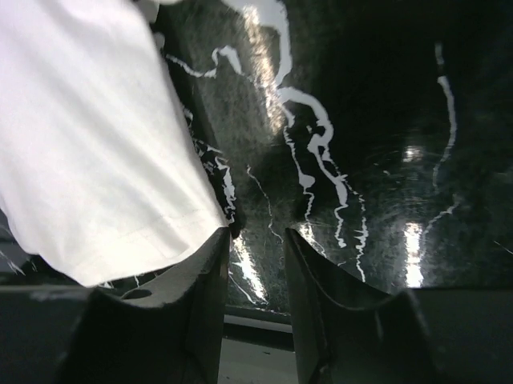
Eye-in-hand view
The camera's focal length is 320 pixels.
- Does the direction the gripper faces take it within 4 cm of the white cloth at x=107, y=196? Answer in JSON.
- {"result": false}
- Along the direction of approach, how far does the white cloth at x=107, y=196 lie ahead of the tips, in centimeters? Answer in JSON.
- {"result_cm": 3.8}
